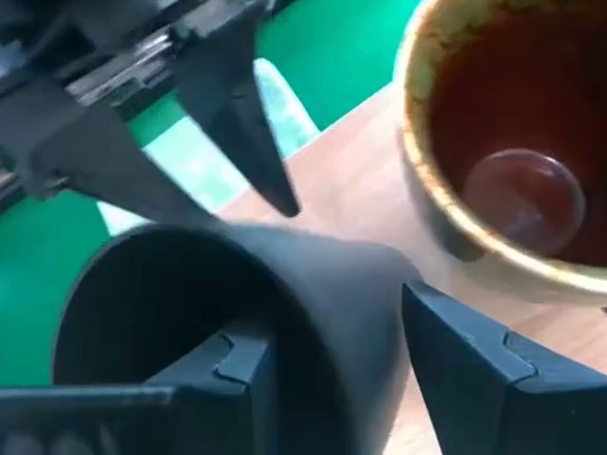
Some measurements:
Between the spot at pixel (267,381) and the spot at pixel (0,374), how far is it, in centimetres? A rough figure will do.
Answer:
Approximately 49cm
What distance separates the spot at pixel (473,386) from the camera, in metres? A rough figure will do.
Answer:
Approximately 0.07m
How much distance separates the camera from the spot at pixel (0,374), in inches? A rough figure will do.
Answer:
Approximately 17in
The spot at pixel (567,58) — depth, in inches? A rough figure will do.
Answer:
Approximately 5in
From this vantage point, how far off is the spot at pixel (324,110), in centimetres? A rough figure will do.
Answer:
Approximately 40cm
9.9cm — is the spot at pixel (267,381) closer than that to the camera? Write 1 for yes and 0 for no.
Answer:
1
